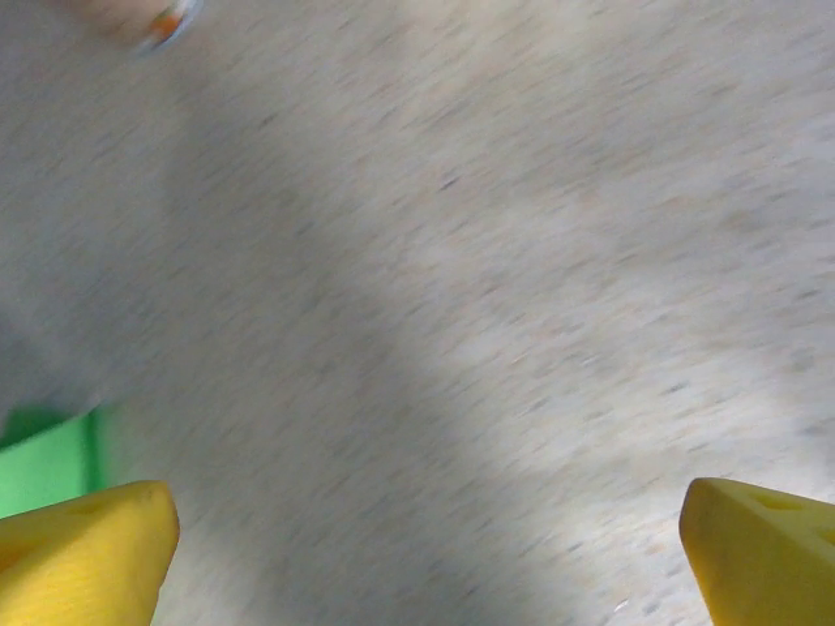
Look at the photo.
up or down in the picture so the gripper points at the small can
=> up
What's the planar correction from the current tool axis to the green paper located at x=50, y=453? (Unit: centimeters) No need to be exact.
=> left: 20 and down: 11
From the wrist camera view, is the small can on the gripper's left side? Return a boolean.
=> True
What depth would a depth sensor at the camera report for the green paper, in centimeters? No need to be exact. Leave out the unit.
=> 27
